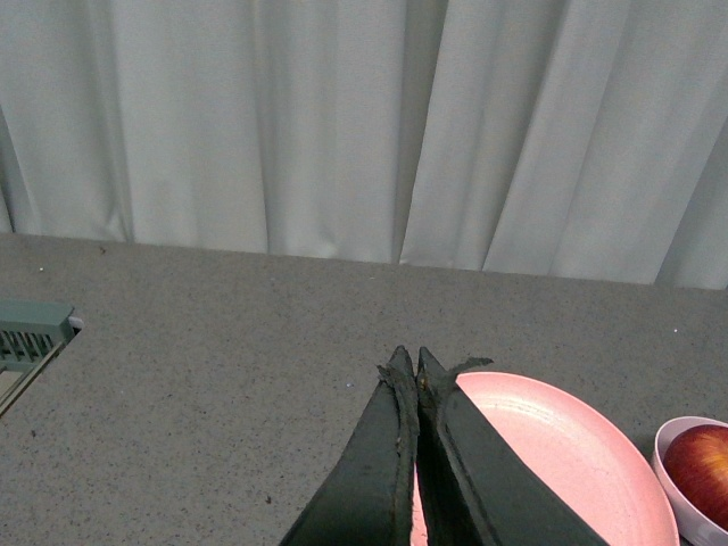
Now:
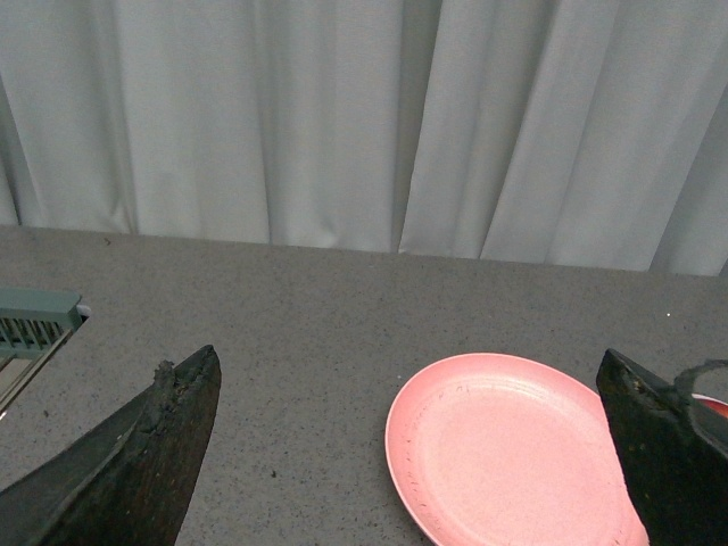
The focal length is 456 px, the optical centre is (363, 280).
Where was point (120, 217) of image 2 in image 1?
[115, 225]
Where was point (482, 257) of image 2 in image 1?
[485, 269]
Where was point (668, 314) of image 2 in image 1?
[675, 330]
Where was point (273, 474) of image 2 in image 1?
[268, 500]
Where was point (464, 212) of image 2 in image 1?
[467, 222]
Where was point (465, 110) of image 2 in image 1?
[469, 120]
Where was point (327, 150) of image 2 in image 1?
[327, 159]
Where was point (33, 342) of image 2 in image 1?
[24, 354]
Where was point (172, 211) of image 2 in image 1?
[168, 219]
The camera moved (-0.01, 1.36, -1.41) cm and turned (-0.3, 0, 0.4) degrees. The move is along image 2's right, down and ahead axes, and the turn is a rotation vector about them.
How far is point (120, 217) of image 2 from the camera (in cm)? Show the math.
Same point in image 1: (115, 225)
Lens distortion: small
Without the rotation = (115, 225) rotated by (0.3, 0, -0.4) degrees = (114, 224)
Parallax in y = 224 - 217 = 7 px, too small to triangulate
Depth by eye: about 70.7 cm
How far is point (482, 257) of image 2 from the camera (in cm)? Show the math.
Same point in image 1: (485, 269)
Lens distortion: small
Without the rotation = (485, 269) rotated by (0.3, 0, -0.4) degrees = (485, 266)
Parallax in y = 266 - 257 = 9 px, too small to triangulate
Depth by eye: about 69.9 cm
